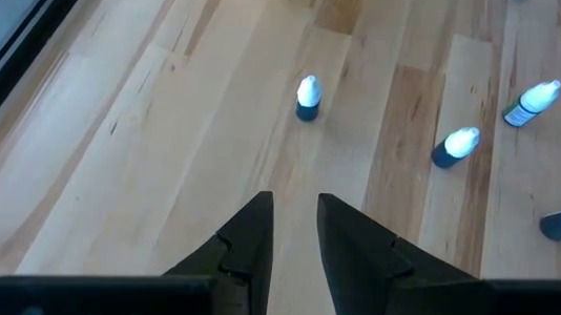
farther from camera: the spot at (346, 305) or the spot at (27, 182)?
The spot at (27, 182)

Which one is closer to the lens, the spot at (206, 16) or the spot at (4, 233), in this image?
The spot at (4, 233)

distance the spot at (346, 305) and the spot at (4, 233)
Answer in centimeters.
28.2 centimetres

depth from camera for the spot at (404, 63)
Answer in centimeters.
30.8 centimetres

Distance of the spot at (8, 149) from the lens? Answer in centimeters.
27.5 centimetres

